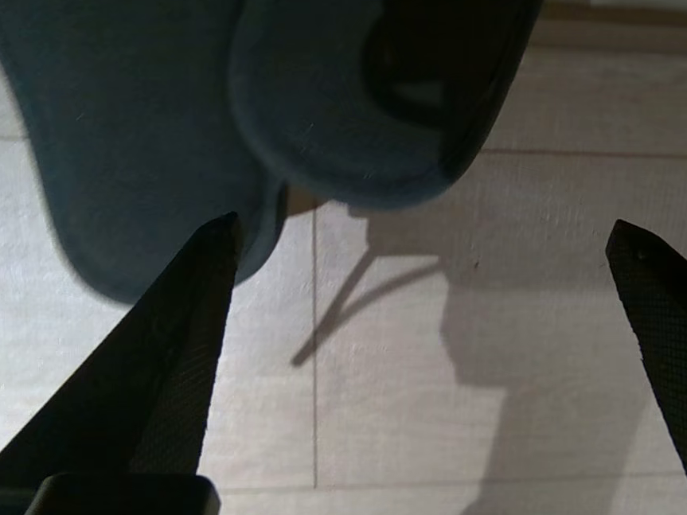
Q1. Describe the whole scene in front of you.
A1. I'm looking at a pale, wood-look floor with two dark, rounded, slipper-like objects overlapping at the top. A shadow with thin, branching parts falls across the floor, and black gripper fingers show at the left and right edges.

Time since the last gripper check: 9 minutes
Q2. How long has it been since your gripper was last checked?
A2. It has been 9 minutes since the last gripper check.

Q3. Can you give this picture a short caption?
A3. Two dark, rounded objects lie on a pale floor crossed by shadows.

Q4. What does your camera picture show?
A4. It shows a pair of dark, smooth-edged, slipper-like objects on light wood-look flooring, with shadows nearby and my black gripper fingers at the sides.

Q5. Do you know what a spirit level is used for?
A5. A spirit level is used to check whether a surface is perfectly horizontal or vertical.

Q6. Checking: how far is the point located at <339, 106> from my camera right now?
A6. roughly 14.0 centimetres

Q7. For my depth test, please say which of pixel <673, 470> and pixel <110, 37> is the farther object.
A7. pixel <673, 470>

